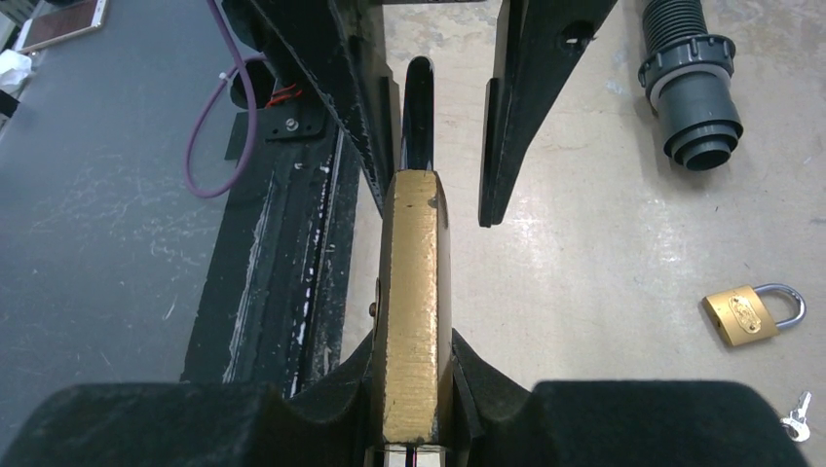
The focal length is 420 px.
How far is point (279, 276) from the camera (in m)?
0.40
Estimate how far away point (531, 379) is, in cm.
31.3
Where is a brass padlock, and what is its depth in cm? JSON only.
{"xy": [735, 308], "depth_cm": 29.0}
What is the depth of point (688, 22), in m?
0.35
